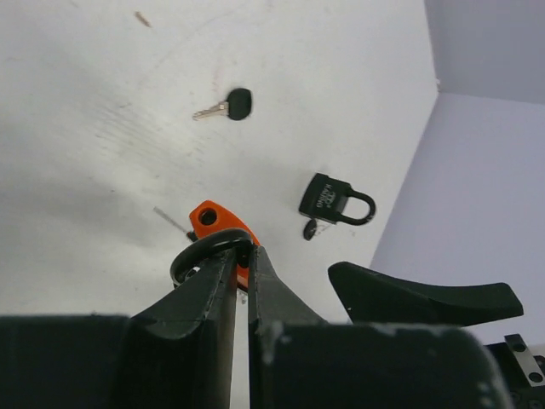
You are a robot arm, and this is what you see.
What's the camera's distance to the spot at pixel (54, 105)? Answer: Estimated at 19.7 centimetres.
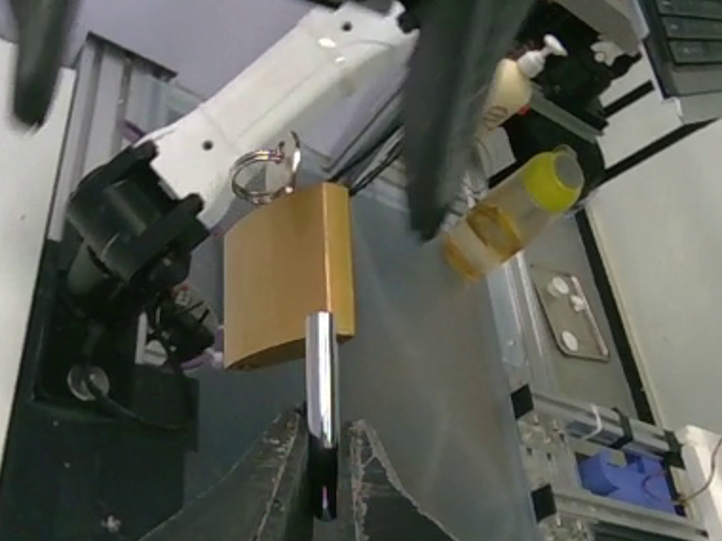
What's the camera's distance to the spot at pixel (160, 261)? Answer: Estimated at 54.8 centimetres.
